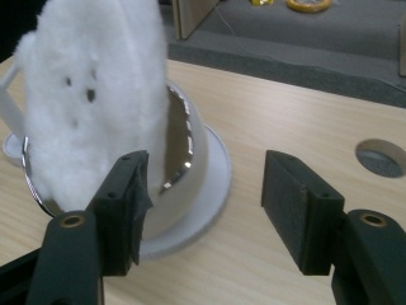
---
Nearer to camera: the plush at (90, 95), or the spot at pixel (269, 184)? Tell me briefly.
the spot at pixel (269, 184)
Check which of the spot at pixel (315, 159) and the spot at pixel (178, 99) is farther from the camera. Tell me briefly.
It would be the spot at pixel (315, 159).
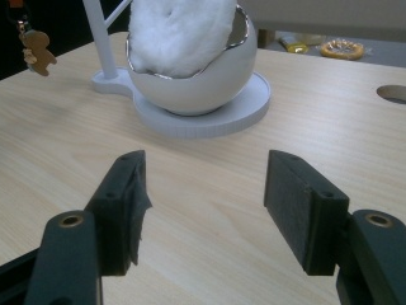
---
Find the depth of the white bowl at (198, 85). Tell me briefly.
24.8 cm, roughly.
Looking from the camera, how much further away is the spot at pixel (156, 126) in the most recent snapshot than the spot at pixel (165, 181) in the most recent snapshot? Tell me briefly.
Depth difference is 5.5 cm.
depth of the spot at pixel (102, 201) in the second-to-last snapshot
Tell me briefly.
The depth is 6.7 cm.
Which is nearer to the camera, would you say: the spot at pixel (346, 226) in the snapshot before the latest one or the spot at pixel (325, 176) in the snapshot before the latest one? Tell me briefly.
Looks like the spot at pixel (346, 226) in the snapshot before the latest one.
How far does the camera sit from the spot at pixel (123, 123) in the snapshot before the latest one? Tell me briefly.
It's about 12.8 cm away.
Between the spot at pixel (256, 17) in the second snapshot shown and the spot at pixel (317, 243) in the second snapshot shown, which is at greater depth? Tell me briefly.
The spot at pixel (256, 17) in the second snapshot shown is further away.
